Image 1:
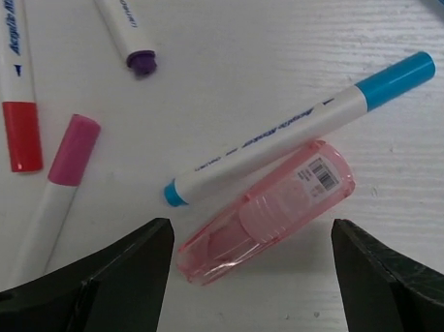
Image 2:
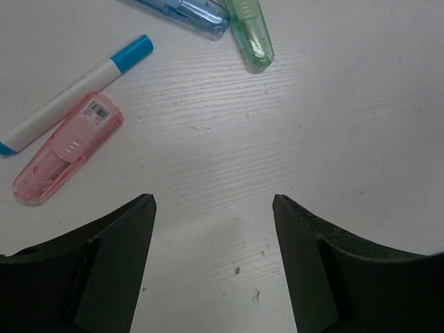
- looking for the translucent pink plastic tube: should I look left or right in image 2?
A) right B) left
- B
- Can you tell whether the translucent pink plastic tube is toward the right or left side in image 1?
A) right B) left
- A
